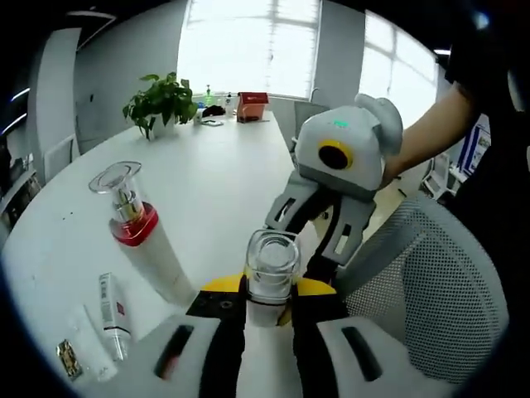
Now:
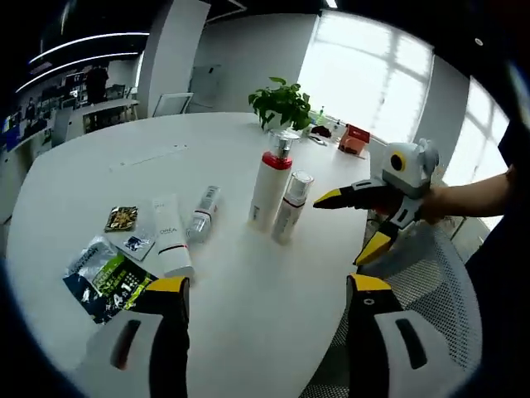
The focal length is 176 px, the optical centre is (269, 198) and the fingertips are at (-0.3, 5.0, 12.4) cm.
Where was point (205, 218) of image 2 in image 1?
[117, 335]
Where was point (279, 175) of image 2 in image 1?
[144, 249]
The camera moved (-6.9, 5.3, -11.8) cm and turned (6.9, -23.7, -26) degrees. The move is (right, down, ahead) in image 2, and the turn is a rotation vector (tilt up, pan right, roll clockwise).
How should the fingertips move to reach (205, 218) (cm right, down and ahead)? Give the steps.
Match in image 1: (117, 335)
Lens distortion: too large to triangulate
Depth ≈ 26.1 cm
Right of the camera ≈ -9.9 cm
Down from the camera ≈ 3.1 cm
Offset = (right, down, depth) − fingertips = (-9.9, 3.1, 26.1) − (-0.3, 5.0, 12.4) = (-9.6, -1.9, 13.7) cm
Would the fingertips close on that exact spot? no
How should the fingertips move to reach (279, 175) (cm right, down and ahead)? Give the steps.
Match in image 1: (144, 249)
Lens distortion: too large to triangulate
Depth ≈ 25.0 cm
Right of the camera ≈ 1.5 cm
Down from the camera ≈ -3.4 cm
Offset = (right, down, depth) − fingertips = (1.5, -3.4, 25.0) − (-0.3, 5.0, 12.4) = (1.8, -8.4, 12.6) cm
Would the fingertips close on that exact spot? no
